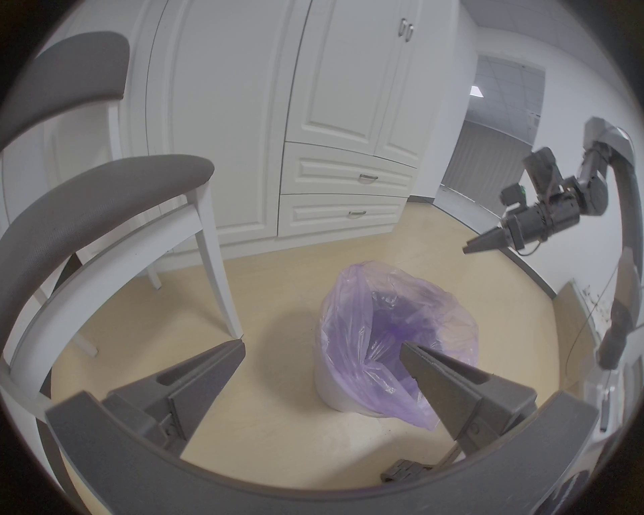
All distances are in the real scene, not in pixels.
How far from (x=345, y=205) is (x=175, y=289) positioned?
0.762 metres

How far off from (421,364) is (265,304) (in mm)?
533

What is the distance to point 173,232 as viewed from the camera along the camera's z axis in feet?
0.549

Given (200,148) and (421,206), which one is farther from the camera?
(421,206)

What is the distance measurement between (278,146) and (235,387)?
2.222ft

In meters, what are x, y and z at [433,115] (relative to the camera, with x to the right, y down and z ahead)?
(0.588, -0.751, 0.648)

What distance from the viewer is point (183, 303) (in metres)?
0.464

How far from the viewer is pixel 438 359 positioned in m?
0.062

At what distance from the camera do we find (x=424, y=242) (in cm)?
114.3

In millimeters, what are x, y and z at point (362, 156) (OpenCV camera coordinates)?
(166, -418, 640)

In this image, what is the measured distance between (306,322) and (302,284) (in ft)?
0.520

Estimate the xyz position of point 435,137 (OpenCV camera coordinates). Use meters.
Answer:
(1.315, -1.400, 1.539)

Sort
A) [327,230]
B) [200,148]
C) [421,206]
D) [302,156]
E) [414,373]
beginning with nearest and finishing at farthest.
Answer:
[414,373]
[200,148]
[302,156]
[327,230]
[421,206]

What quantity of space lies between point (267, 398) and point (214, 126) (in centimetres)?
70.2

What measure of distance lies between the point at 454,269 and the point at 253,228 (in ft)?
3.802

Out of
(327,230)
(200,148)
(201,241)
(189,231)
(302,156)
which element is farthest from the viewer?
(327,230)

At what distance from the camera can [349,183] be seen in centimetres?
69.8

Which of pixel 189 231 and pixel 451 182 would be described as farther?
pixel 451 182

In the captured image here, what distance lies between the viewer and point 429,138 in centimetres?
74.3

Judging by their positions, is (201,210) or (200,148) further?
(200,148)

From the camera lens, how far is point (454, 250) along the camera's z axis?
3.804ft

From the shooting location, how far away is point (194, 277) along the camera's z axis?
553mm

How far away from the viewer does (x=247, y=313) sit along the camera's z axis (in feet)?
1.633
